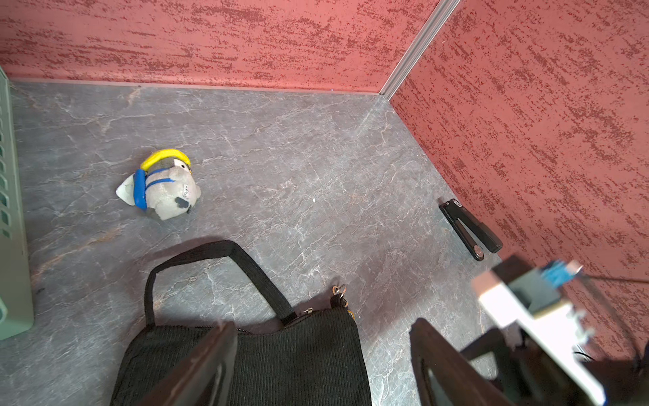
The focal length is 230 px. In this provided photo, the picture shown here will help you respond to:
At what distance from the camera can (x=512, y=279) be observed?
0.546ft

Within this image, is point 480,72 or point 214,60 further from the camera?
point 480,72

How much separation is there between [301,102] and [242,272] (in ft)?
1.332

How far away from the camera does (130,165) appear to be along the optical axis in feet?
1.064

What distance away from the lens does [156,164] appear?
28.9 cm

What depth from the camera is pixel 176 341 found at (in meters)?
0.229

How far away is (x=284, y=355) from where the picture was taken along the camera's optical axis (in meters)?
0.269

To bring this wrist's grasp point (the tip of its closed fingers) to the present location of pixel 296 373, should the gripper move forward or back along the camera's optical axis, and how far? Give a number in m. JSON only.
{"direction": "forward", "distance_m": 0.168}

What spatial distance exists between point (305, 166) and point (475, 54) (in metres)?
0.549

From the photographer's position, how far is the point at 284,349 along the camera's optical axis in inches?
10.74

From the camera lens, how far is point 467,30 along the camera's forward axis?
60.2 cm

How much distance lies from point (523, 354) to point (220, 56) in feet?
1.980

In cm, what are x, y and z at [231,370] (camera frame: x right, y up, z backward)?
(-3.7, -6.4, -9.3)

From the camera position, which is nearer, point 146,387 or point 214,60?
point 146,387

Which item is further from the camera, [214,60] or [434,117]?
[434,117]

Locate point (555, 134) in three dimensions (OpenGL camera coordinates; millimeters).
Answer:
(531, 142, -517)

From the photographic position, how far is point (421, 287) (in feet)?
1.444

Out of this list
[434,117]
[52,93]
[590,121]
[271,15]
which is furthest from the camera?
[434,117]

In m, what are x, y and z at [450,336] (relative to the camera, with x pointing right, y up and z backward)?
(0.232, -0.229, -0.412)

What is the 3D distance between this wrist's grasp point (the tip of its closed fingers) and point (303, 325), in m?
0.220

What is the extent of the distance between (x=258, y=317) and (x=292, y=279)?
0.219 feet

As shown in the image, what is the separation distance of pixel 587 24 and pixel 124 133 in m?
0.863

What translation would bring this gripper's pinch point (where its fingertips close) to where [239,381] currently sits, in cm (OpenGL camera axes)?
(-8.7, -12.8, -14.5)

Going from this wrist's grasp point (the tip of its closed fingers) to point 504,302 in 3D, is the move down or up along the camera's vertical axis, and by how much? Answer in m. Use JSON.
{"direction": "down", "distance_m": 0.020}

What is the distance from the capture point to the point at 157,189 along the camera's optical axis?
274 mm

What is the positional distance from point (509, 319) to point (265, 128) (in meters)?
0.450

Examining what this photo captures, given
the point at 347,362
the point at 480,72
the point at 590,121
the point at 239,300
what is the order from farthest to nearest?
the point at 480,72
the point at 590,121
the point at 239,300
the point at 347,362
